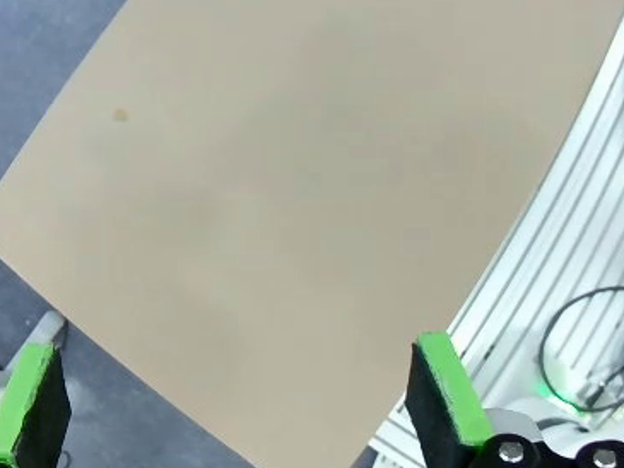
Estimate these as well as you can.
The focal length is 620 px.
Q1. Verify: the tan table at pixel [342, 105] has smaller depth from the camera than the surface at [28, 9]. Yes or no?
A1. yes

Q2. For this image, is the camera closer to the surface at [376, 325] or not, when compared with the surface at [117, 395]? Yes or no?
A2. yes

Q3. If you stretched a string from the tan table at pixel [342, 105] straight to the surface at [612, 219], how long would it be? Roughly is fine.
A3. 44 cm

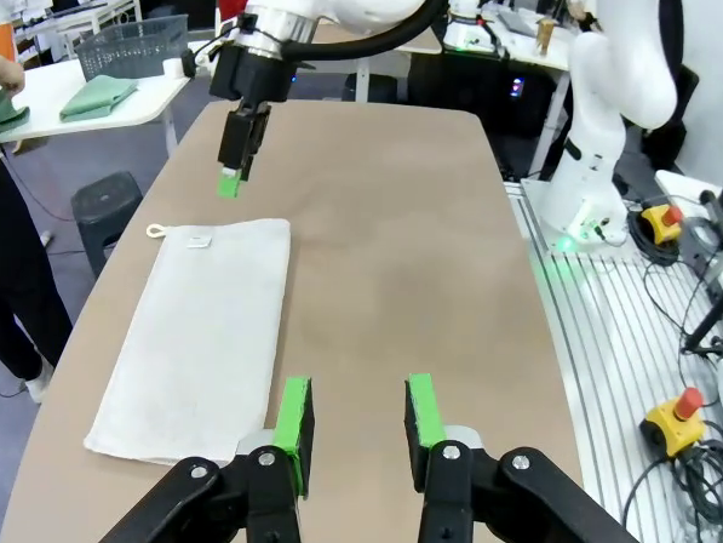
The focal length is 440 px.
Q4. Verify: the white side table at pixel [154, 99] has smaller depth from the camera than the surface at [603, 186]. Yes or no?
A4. no

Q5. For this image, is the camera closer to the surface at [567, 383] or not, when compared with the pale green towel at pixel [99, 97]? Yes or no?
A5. yes

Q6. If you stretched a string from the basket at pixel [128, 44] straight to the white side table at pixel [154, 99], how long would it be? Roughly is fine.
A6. 23 cm

